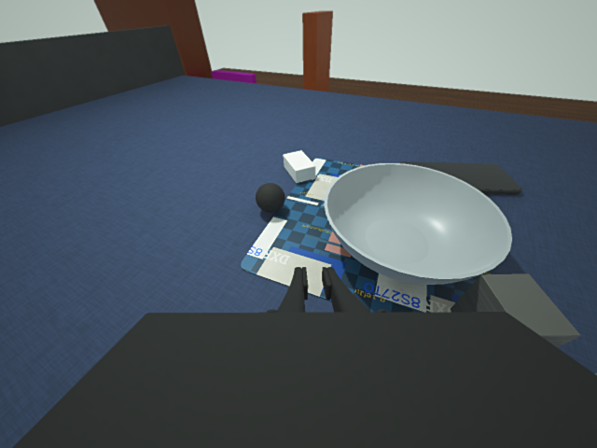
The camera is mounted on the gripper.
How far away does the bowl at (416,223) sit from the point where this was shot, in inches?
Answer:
11.4 in
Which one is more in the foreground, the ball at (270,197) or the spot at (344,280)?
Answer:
the spot at (344,280)
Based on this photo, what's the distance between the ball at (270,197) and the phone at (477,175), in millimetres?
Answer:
320 mm
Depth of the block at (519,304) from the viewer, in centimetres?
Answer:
15.9 cm
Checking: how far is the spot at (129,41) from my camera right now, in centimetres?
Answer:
77.5 cm
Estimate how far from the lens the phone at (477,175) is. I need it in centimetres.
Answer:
35.7 cm
